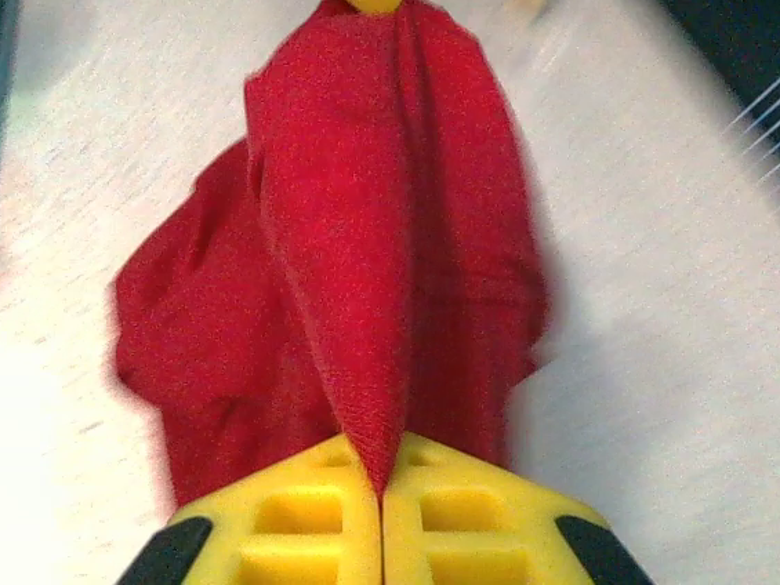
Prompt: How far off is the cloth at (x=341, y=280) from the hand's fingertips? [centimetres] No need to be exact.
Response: 3 centimetres

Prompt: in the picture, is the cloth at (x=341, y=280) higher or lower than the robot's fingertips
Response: higher

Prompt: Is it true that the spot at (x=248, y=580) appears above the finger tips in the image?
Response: no

